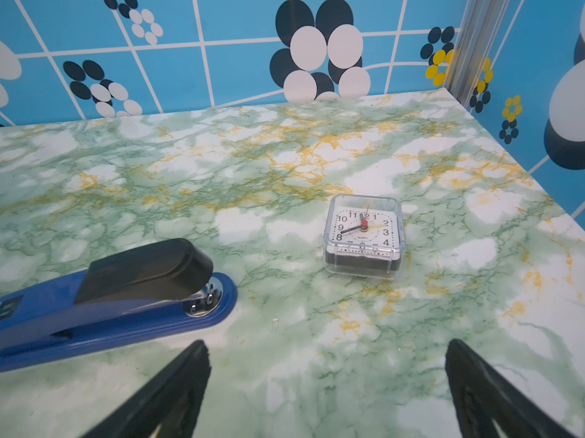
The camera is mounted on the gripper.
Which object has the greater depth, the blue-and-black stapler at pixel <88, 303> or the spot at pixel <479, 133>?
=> the spot at pixel <479, 133>
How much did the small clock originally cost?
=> The photograph does not reveal what the clock cost.
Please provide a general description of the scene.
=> A stapler and a small square clock rest on a surface with a green, white and yellow marbled pattern. Behind them is a blue covering with white lines and flower-like clusters of ovals. Two dark gripper fingers are visible at the lower edge of the view.
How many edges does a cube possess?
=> Twelve edges
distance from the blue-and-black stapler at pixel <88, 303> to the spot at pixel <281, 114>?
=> 11.9 inches
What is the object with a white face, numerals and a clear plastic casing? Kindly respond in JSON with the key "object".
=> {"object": "clock"}
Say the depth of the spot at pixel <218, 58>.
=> 14.8 inches
